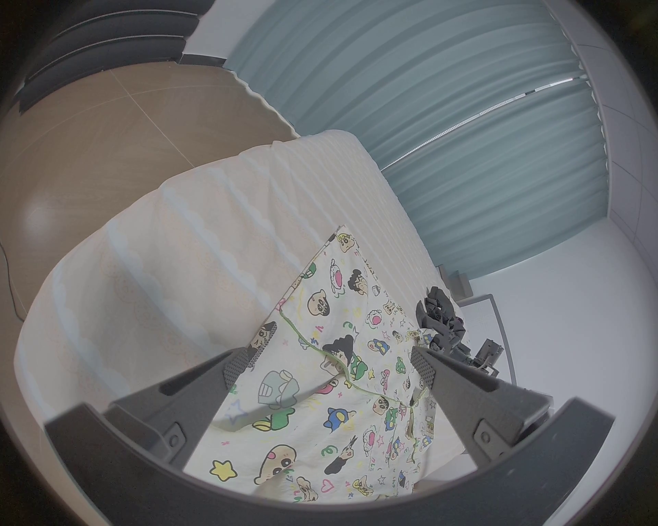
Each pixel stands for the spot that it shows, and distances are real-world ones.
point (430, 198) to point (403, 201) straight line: 9.2 inches
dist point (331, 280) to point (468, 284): 85.3 inches
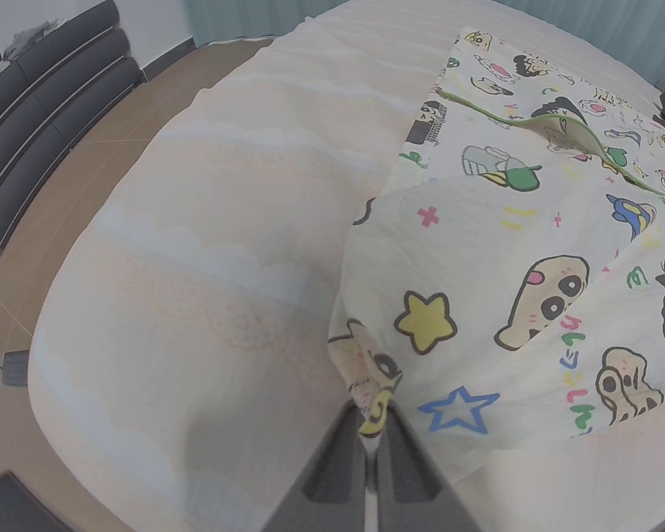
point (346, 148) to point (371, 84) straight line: 3.4 inches
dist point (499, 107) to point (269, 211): 7.3 inches
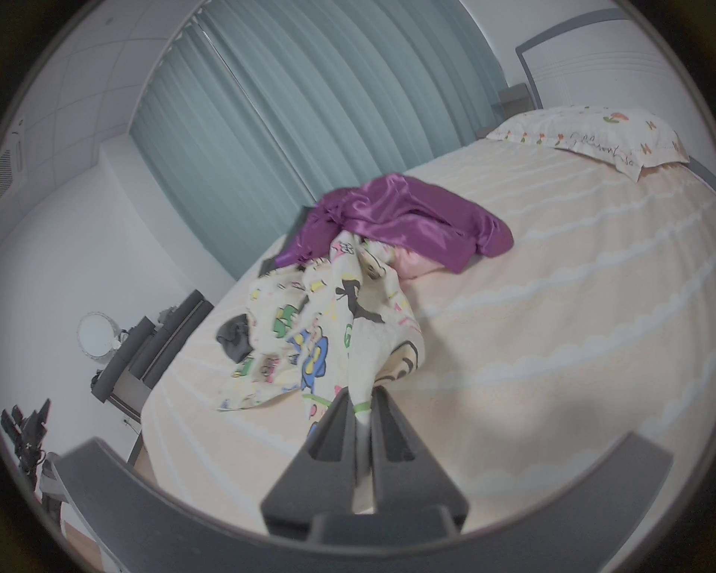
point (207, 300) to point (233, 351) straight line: 91.3 inches
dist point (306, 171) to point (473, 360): 62.6 inches
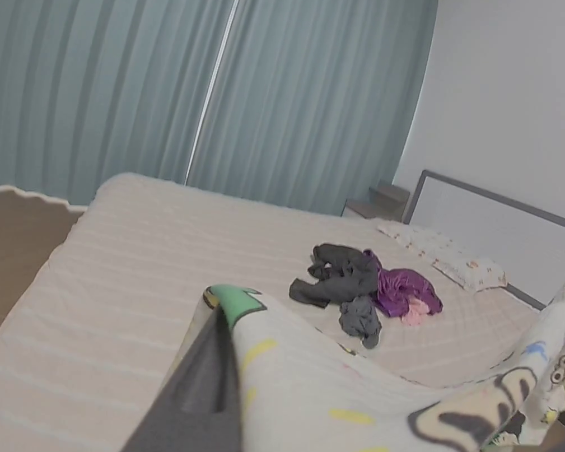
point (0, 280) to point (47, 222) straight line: 23.8 inches
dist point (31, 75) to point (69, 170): 25.5 inches
